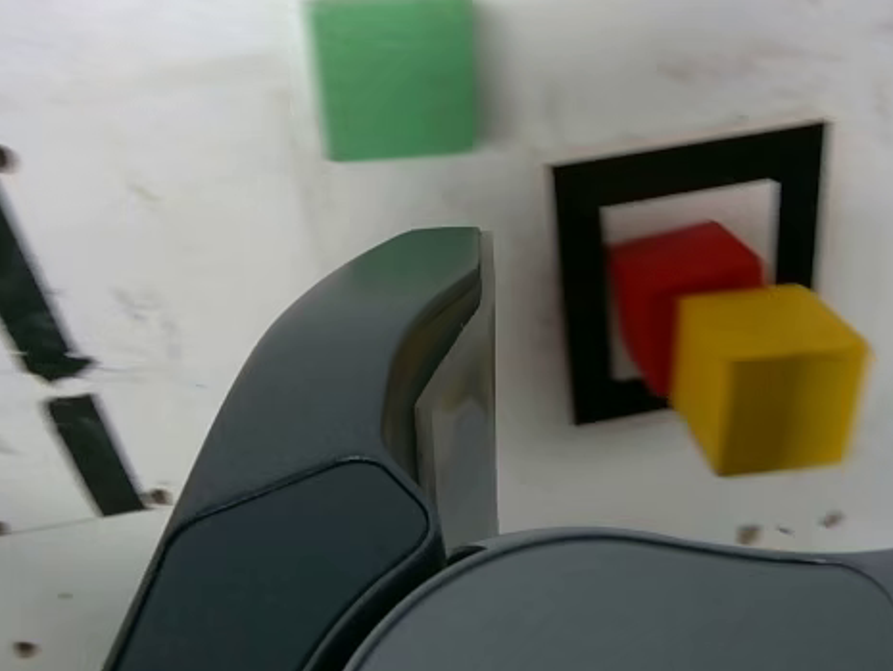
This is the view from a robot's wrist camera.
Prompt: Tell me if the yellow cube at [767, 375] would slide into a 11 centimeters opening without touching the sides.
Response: yes

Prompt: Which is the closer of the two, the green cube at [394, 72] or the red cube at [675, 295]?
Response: the green cube

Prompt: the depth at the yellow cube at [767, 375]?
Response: 20 centimeters

